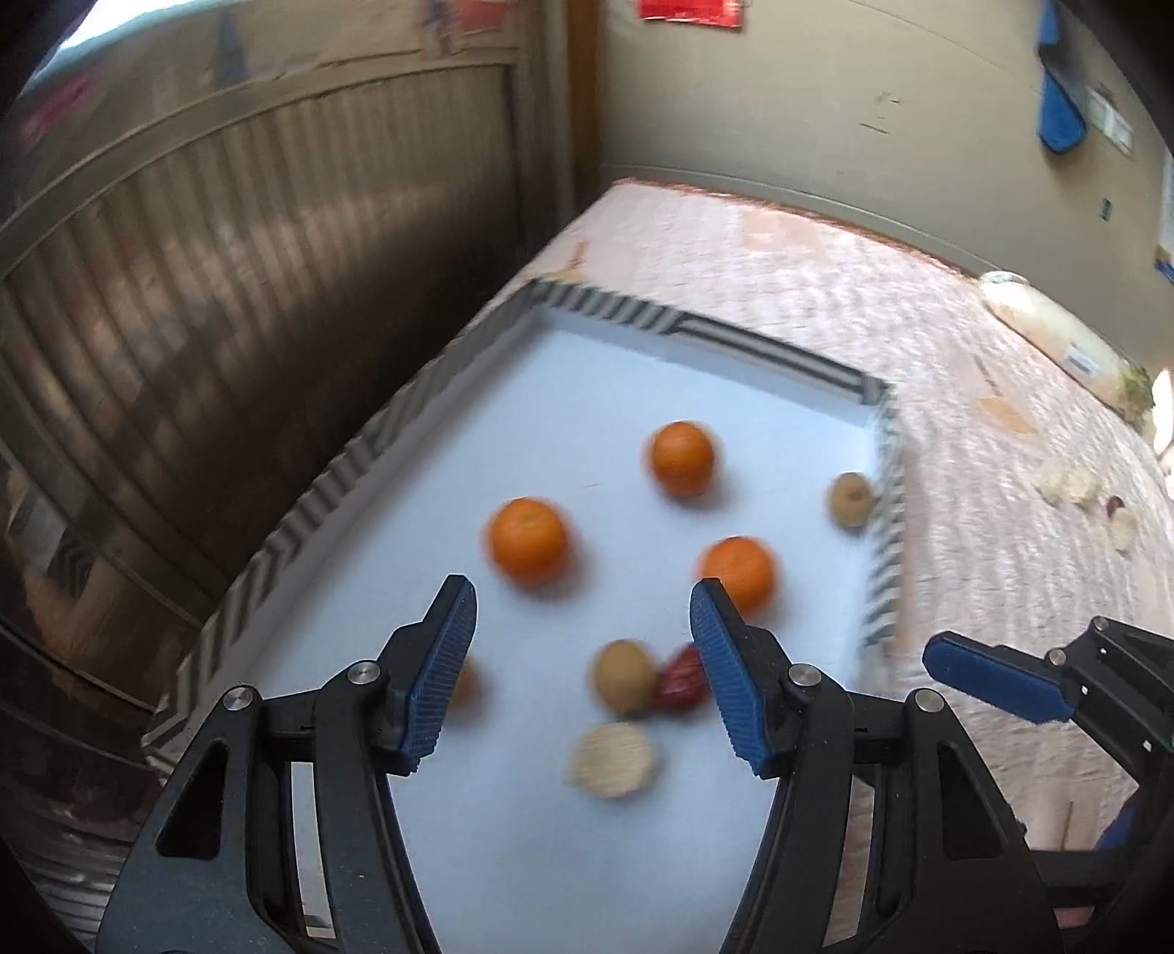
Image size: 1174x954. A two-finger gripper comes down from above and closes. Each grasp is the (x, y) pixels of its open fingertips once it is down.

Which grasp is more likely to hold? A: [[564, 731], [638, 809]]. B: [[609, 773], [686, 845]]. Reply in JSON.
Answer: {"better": "A", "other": "finger_hits_object"}

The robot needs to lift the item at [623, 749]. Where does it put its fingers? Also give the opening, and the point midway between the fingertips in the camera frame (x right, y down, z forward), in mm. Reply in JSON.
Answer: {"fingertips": [[522, 767], [699, 754]], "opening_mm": 59, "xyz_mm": [10, 94, 128]}

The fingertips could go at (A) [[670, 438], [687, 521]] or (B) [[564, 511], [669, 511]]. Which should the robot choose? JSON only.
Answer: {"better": "A", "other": "finger_hits_object"}

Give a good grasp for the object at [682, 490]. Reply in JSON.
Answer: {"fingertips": [[629, 476], [726, 478]]}

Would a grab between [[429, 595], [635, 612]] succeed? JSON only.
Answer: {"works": false, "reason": "slips"}

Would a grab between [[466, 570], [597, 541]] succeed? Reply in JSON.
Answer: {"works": true}

